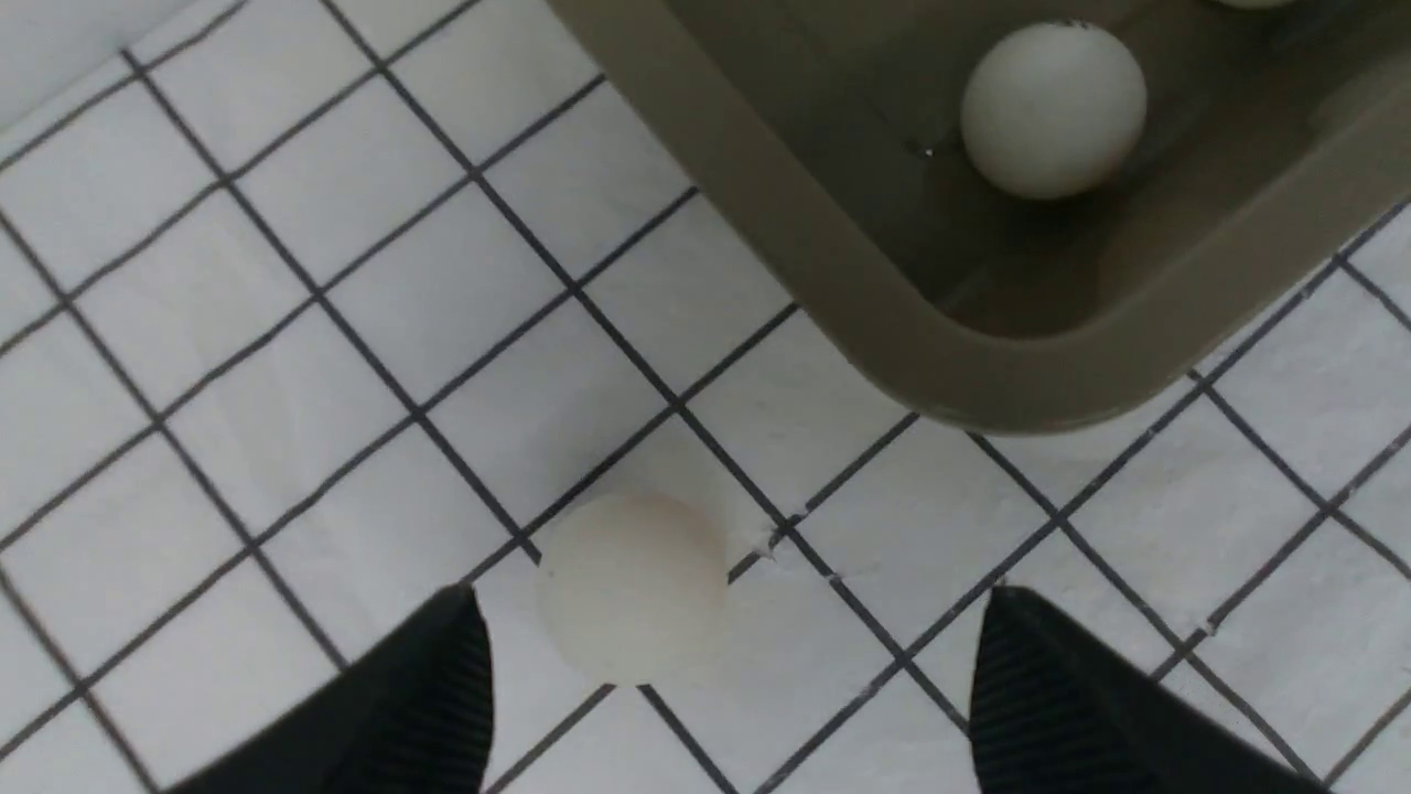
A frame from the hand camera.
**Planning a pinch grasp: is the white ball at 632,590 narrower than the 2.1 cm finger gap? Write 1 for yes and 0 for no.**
0

